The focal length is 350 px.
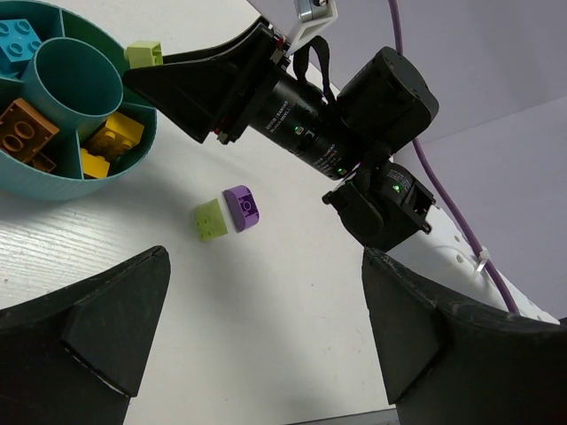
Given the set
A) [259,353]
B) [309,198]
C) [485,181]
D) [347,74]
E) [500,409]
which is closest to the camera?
[500,409]

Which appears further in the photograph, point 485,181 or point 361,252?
point 485,181

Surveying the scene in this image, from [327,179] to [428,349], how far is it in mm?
642

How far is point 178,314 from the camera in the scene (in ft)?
1.331

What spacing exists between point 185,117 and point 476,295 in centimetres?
29.2

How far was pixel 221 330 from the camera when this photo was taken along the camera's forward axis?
445 mm

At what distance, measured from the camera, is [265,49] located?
0.246m

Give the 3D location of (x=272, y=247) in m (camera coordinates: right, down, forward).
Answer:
(-0.007, 0.050, 0.547)

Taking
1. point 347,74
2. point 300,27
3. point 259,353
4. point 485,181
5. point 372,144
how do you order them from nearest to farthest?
point 300,27 < point 372,144 < point 259,353 < point 347,74 < point 485,181

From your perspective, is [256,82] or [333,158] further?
[333,158]

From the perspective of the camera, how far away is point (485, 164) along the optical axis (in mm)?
893

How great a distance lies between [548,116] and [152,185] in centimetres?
92.6

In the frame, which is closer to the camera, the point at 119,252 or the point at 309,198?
the point at 119,252

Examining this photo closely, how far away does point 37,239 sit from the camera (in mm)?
318

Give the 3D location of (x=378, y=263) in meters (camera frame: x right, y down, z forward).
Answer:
(0.036, 0.017, 0.124)

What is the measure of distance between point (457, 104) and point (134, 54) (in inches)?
33.30

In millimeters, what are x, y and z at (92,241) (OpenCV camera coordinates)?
(-188, 26, 353)

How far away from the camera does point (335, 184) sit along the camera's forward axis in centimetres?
72.8

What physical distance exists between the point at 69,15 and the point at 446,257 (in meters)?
0.380

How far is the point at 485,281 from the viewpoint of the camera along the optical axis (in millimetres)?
303

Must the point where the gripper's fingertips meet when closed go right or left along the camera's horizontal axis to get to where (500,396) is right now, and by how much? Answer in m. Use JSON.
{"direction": "right", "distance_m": 0.044}

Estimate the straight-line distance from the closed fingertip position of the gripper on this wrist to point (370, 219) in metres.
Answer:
0.172

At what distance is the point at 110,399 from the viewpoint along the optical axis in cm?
9.9

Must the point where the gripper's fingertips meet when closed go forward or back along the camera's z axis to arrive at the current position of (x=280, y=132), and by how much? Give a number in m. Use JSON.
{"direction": "forward", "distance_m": 0.149}

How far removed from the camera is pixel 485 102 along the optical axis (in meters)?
0.859

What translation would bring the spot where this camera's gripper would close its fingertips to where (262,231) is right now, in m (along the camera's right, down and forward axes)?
(-0.017, 0.007, 0.390)

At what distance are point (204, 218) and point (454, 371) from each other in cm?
39.0
